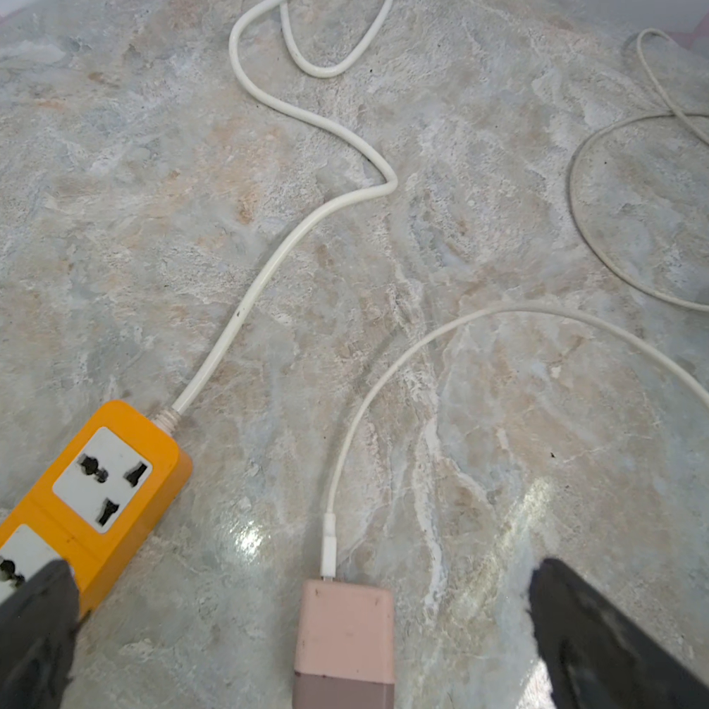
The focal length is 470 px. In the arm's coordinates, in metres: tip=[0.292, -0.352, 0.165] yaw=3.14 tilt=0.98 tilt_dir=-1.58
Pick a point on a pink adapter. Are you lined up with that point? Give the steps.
Pink adapter: pixel (343, 648)
Spot straight below the gripper: (306, 587)
Gap right in the picture ≈ 0.016 m
Gap up in the picture ≈ -0.021 m
Picture right, in the arm's axes = (cos(yaw), sin(yaw)) = (cos(3.14), sin(3.14)) = (-1.000, 0.002)
Picture up, in the arm's axes = (-sin(yaw), cos(yaw)) = (-0.002, -1.000)
Move = gap right × picture right + gap up × picture up = 0.016 × (-1.000, 0.002) + (-0.021) × (-0.002, -1.000) = (-0.016, 0.021) m
New position = tip + move = (0.292, -0.352) + (-0.016, 0.021) = (0.276, -0.331) m
Length of the move = √((-0.016)² + 0.021²) = 0.026 m
Lined up (within 0.02 m)? 0.026 ≥ 0.02, so no
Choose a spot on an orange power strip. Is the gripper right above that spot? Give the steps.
Orange power strip: pixel (86, 515)
Spot straight below the gripper: (306, 587)
Gap right in the picture ≈ -0.099 m
Gap up in the picture ≈ 0.028 m
Picture right, in the arm's axes = (cos(yaw), sin(yaw)) = (cos(3.14), sin(3.14)) = (-1.000, 0.002)
Picture up, in the arm's axes = (-sin(yaw), cos(yaw)) = (-0.002, -1.000)
Move = gap right × picture right + gap up × picture up = -0.099 × (-1.000, 0.002) + 0.028 × (-0.002, -1.000) = (0.099, -0.028) m
New position = tip + move = (0.292, -0.352) + (0.099, -0.028) = (0.391, -0.380) m
Length of the move = √(0.099² + (-0.028)²) = 0.103 m
Lined up (within 0.02 m)? 0.103 ≥ 0.02, so no
